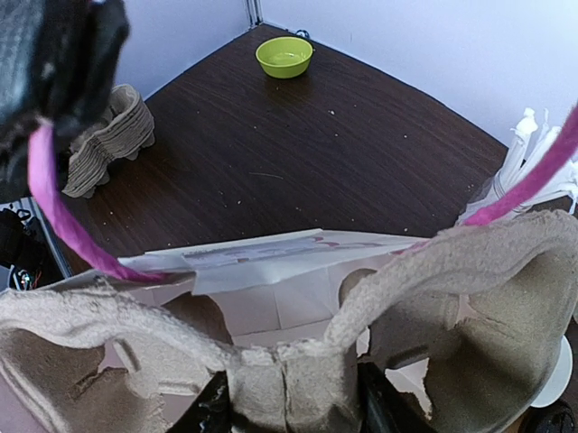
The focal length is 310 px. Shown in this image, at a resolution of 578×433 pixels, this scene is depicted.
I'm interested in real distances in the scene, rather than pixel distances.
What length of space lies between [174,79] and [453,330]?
0.711 meters

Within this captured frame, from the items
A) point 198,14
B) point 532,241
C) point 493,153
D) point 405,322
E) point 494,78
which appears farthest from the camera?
point 198,14

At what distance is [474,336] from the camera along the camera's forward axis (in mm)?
95

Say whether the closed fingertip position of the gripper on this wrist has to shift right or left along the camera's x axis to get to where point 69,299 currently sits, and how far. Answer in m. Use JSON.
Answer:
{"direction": "left", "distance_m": 0.053}

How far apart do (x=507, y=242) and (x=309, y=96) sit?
548 millimetres

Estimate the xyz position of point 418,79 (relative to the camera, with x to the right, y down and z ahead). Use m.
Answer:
(0.257, -0.276, 0.552)

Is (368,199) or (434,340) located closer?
(434,340)

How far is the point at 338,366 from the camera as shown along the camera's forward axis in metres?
0.064

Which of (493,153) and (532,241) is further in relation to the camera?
(493,153)

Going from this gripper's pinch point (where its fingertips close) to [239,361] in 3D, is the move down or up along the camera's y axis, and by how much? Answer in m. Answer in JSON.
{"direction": "up", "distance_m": 0.022}

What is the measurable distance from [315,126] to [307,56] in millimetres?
168

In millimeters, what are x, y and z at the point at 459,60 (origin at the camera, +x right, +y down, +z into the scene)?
(302, -280, 454)

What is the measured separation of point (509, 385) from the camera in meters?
0.086

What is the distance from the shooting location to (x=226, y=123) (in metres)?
0.541

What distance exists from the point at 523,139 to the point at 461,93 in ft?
1.072

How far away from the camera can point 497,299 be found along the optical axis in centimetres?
8.8

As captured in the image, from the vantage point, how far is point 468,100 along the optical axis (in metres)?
0.498

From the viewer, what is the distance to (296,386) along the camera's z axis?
6.4cm

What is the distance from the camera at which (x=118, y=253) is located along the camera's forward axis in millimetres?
435

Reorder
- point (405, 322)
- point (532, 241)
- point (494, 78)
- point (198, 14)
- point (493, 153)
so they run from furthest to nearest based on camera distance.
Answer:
point (198, 14), point (493, 153), point (494, 78), point (405, 322), point (532, 241)

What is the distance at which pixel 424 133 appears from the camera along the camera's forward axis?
50.3cm

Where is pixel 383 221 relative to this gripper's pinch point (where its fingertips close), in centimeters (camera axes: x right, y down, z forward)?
(12.9, -4.4, 34.2)

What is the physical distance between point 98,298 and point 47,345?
44 mm

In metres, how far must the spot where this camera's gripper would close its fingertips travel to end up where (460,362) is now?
0.064

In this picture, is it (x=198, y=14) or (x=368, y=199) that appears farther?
(x=198, y=14)

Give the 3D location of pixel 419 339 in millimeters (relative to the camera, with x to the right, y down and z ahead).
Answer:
(41, 41, 89)

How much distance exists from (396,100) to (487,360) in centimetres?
54.2
